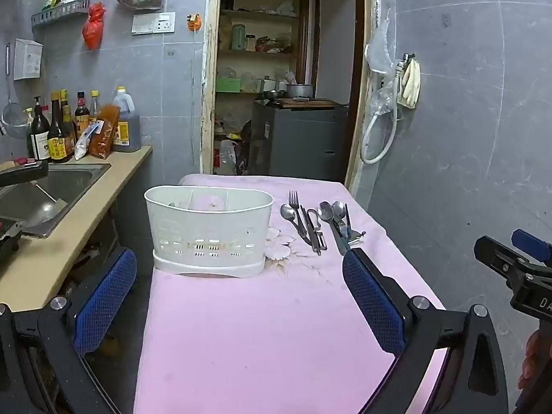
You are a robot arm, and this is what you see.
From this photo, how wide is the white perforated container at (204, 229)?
Close to 17.1 centimeters.
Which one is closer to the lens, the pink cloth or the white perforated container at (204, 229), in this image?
The pink cloth is nearer.
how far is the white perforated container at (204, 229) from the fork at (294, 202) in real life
Close to 33.1 centimeters.
